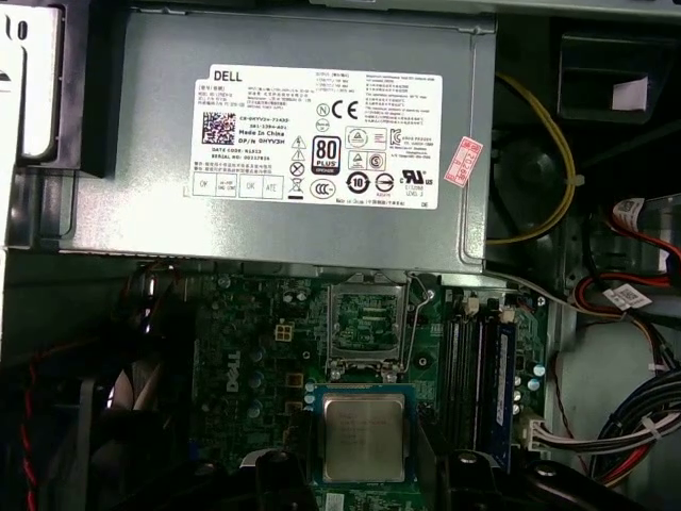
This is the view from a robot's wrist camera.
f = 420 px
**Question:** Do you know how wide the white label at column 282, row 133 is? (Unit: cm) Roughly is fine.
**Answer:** Around 4 cm

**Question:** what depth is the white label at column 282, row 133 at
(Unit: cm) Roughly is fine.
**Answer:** Around 13 cm

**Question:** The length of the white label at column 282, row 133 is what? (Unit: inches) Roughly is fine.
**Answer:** Around 3 in

